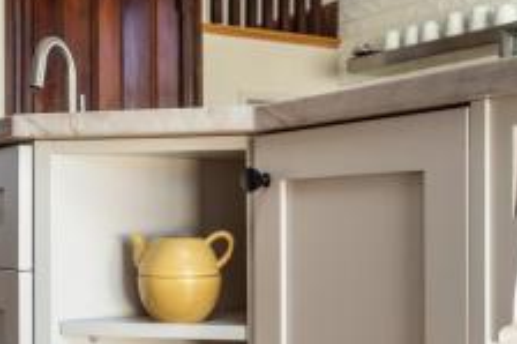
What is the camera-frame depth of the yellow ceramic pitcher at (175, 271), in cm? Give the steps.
Opposite edges: (130, 250), (234, 250)
Physical size across the line of sight ≈ 15.7 cm
Apparent size = 234 - 130 = 104 px
Focal length ≈ 950 px
Distance = focal length * physical size / apparent size = 950 * 15.7 / 104 = 143.4 cm
